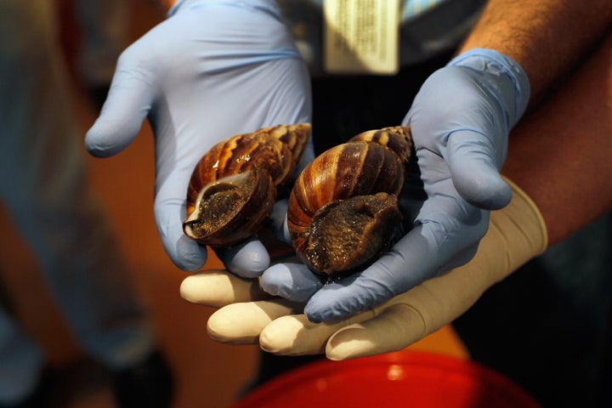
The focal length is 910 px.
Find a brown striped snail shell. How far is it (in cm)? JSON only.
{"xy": [350, 201], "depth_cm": 53.1}
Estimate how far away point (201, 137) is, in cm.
60.2
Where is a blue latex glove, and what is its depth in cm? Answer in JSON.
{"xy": [433, 189], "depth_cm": 55.6}
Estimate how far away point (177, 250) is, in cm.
54.8
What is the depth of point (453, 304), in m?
0.584
